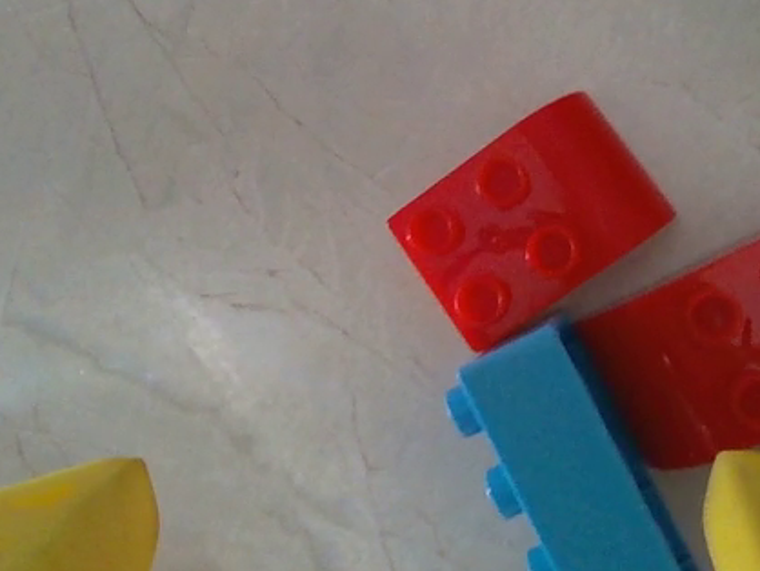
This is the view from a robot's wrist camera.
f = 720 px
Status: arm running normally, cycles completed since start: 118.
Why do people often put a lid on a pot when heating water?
A lid keeps the heat in, so the water boils sooner.
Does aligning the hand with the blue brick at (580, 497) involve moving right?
yes
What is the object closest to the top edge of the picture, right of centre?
A red toy building brick
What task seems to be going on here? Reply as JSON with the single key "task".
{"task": "picking up or sorting toy building bricks with a gripper"}
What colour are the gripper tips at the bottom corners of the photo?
The gripper tips are yellow.
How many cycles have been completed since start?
118 cycles have been completed since start.
